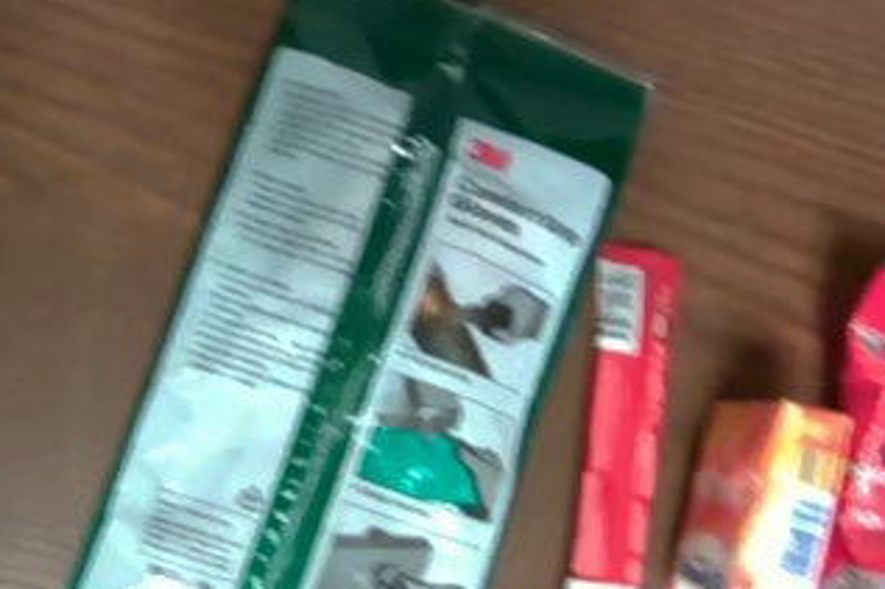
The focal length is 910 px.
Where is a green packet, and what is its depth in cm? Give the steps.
Position in the image: (283, 568)
Edge pixels: (157, 357), (513, 478)
Apparent size = √((513 − 157)² + (478 − 357)²) = 376 px
True size ≈ 13.1 cm
Distance from the camera = focal length × true size / apparent size = 910 × 13.1 / 376 = 31.7 cm
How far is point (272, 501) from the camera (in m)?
0.307
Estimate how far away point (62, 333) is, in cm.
31.3
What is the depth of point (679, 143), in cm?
34.5
